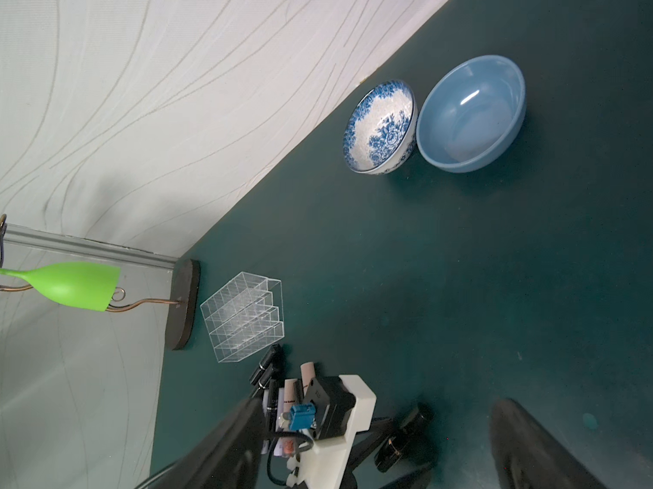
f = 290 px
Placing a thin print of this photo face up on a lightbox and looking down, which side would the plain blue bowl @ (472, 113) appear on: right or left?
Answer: right
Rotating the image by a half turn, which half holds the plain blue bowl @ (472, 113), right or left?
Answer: left
